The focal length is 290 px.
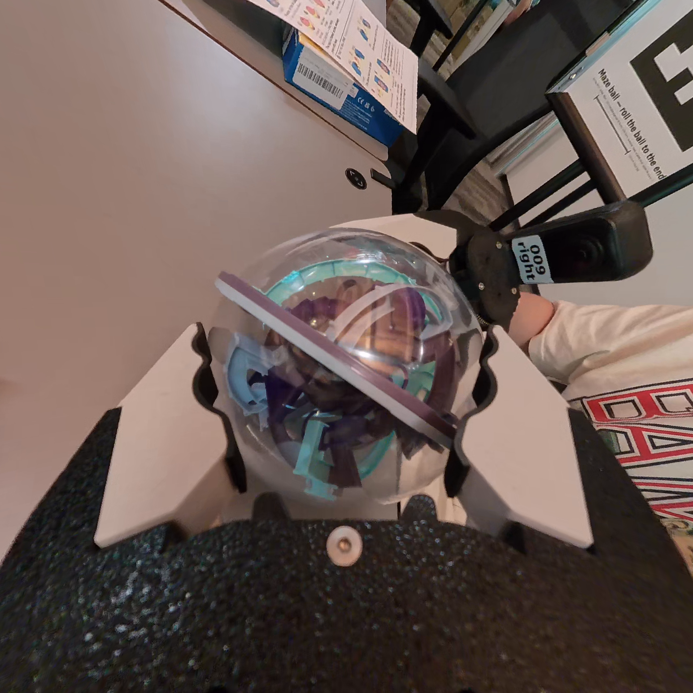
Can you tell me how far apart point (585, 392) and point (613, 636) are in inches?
16.34

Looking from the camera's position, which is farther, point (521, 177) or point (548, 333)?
point (521, 177)

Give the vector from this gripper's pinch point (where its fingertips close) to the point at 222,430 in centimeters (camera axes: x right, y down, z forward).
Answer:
(-3.2, 3.6, -7.8)

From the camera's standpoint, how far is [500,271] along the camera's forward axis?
235 mm

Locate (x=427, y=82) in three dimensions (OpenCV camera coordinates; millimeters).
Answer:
(165, -536, 589)

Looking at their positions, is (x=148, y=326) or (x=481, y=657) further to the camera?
(x=148, y=326)

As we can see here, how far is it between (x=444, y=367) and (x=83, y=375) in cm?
20.4

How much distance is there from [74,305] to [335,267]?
0.581 feet

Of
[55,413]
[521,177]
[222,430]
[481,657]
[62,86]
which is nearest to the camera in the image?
[481,657]

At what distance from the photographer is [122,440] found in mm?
73

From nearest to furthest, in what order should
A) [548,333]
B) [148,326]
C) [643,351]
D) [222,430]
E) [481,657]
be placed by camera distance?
[481,657] < [222,430] < [148,326] < [643,351] < [548,333]

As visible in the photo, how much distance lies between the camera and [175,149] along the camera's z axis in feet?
0.856

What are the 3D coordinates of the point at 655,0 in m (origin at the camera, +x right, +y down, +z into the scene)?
(0.403, -0.452, 0.380)

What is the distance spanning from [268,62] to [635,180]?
55.7 cm

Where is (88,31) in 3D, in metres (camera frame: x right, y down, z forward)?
(-0.225, -0.275, 0.254)

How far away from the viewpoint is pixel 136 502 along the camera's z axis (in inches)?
2.35

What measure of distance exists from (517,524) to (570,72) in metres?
0.688

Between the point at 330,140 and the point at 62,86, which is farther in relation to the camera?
the point at 330,140

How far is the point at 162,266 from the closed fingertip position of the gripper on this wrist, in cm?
16.0

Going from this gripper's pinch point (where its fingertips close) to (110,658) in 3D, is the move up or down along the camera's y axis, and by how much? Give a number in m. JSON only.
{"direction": "down", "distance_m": 0.056}

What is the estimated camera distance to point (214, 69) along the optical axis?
0.321 meters

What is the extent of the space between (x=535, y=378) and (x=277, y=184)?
0.319 m

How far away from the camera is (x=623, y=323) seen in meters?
0.369

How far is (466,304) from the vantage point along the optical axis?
0.449ft

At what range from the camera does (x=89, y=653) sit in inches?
1.56

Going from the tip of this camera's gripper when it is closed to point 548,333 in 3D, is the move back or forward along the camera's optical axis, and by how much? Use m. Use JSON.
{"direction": "forward", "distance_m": 0.269}

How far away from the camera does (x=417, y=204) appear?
0.958m
